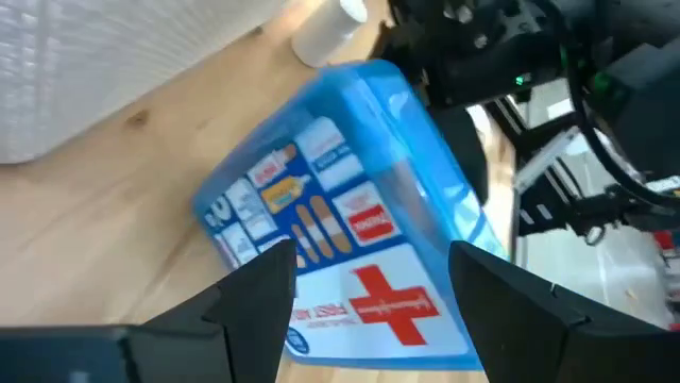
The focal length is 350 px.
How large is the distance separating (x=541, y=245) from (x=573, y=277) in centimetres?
52.6

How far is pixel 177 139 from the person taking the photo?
0.231 metres

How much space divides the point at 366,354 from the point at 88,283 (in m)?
0.148

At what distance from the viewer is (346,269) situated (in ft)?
0.507

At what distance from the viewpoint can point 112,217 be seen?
0.193m

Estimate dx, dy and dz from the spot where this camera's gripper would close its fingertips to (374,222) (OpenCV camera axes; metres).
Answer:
(0.002, -0.008, 0.027)

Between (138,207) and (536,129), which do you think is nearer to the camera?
(138,207)

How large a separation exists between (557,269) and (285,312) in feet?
10.228

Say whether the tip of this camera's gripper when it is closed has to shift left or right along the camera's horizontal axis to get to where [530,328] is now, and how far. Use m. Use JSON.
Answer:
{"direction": "right", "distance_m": 0.027}

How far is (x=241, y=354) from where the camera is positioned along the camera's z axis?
64 mm

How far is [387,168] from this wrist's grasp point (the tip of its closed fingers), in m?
0.033

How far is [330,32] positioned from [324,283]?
23.6 cm

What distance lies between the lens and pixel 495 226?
51.1cm

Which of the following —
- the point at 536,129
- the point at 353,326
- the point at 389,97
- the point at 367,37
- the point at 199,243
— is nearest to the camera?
the point at 389,97

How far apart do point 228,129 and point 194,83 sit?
0.132 ft

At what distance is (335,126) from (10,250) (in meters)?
0.167

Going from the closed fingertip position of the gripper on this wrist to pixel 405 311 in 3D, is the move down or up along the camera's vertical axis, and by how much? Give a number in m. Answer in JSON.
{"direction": "down", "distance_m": 0.030}

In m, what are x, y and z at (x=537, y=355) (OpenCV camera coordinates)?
(0.037, 0.031, 0.066)

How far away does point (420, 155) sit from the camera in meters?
0.128

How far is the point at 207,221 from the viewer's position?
202mm

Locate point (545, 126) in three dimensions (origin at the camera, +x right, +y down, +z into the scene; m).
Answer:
(0.374, -0.127, 0.629)

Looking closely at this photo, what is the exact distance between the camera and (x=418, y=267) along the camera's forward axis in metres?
0.134

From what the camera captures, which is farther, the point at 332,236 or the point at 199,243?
the point at 199,243

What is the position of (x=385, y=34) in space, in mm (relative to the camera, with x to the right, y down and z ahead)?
(27, -105, 223)

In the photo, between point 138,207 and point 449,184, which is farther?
point 138,207

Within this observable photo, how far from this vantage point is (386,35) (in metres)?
0.222

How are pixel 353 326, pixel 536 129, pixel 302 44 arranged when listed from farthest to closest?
pixel 536 129
pixel 302 44
pixel 353 326
